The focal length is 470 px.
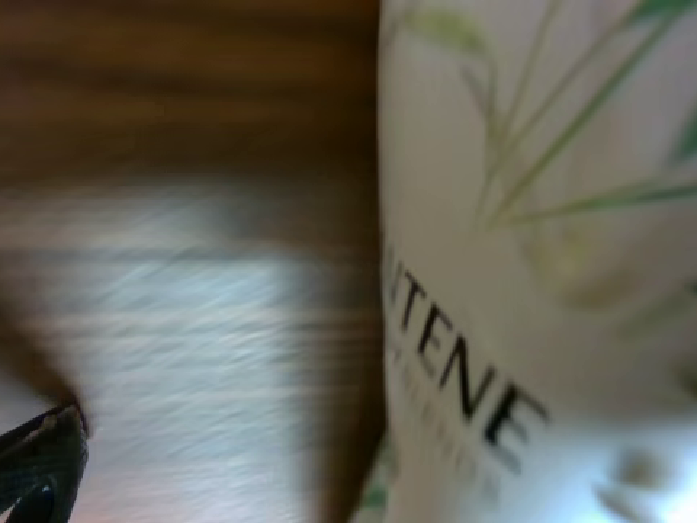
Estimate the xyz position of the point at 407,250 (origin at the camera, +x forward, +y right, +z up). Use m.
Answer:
(0.080, 0.010, 0.002)

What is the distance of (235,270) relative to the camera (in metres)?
0.086

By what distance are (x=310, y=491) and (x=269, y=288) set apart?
0.234ft

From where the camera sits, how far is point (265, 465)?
0.119 m

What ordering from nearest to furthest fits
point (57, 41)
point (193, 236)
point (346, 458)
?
point (57, 41), point (193, 236), point (346, 458)

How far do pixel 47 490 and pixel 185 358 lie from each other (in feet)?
0.107

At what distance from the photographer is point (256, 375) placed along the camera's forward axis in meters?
0.101

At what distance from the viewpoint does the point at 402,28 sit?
2.70 inches

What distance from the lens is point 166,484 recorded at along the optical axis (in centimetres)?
11.4

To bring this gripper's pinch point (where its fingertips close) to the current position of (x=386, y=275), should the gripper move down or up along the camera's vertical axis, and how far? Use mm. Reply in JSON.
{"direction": "up", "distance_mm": 32}

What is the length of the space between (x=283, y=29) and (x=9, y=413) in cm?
9.1

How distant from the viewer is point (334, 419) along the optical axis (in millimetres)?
115

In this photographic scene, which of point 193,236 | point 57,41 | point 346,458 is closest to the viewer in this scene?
point 57,41

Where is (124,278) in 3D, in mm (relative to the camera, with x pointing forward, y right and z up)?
(81, -40, -3)

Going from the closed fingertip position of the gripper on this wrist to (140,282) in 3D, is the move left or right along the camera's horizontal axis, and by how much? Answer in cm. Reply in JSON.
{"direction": "left", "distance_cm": 2.9}

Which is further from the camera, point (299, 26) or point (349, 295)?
point (349, 295)

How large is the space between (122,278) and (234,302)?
2.1 cm

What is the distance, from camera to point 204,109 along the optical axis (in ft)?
0.227

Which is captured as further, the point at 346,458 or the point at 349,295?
the point at 346,458

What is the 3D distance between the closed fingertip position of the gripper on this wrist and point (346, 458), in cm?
3.6

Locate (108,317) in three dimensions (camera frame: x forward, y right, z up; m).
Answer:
(0.084, -0.045, -0.010)

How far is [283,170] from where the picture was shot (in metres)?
0.078

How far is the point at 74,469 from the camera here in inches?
3.48

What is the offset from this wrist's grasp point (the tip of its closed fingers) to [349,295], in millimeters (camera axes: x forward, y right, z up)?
(1, 8, 28)

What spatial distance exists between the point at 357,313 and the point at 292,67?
1.97 inches

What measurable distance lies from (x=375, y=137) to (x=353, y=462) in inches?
3.49

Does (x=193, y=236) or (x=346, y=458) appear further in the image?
(x=346, y=458)
